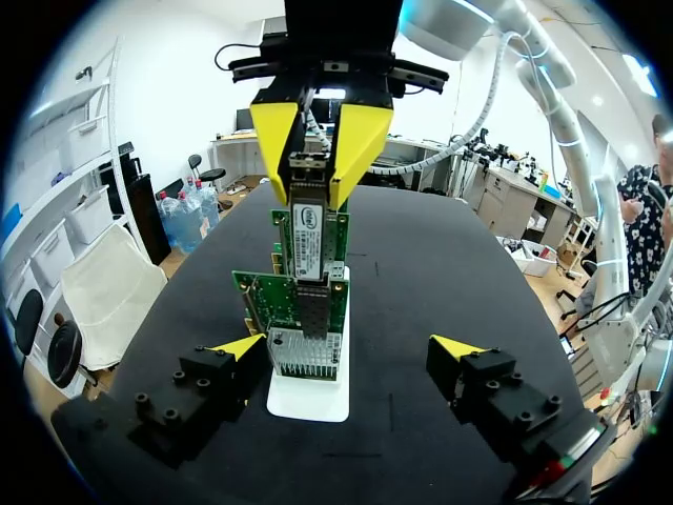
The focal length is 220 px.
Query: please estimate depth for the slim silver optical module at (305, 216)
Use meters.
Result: Estimated at 0.087 m.
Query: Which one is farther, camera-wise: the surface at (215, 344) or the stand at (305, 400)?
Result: The surface at (215, 344) is the more distant one.
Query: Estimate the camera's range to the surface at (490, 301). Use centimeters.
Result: I'd estimate 31.2 cm.
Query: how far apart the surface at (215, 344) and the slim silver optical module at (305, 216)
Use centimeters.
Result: approx 23.0 cm
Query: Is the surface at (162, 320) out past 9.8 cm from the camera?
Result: Yes
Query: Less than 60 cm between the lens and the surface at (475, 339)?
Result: Yes
